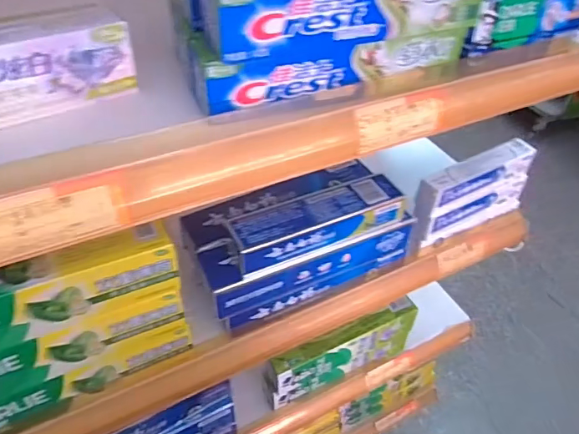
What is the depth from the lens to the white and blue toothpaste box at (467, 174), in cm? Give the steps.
Edges: (415, 204), (535, 155)
Physical size across the line of sight ≈ 15.9 cm
Apparent size = √((535 - 415)² + (204 - 155)²) = 130 px
Focal length ≈ 470 px
Depth = focal length · physical size / apparent size = 470 · 15.9 / 130 = 57.5 cm
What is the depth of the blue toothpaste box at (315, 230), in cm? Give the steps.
Edges: (235, 250), (401, 192)
Physical size across the line of sight ≈ 17.7 cm
Apparent size = √((401 - 235)² + (250 - 192)²) = 176 px
Depth = focal length · physical size / apparent size = 470 · 17.7 / 176 = 47.3 cm
